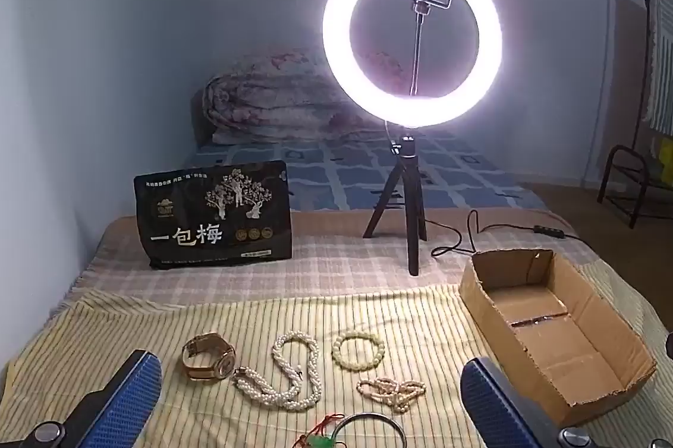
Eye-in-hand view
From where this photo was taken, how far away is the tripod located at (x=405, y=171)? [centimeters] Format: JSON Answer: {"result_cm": 51.8}
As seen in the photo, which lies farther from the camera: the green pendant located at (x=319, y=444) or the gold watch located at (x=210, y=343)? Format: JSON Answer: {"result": "gold watch"}
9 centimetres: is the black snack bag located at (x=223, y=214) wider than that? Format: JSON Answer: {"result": true}
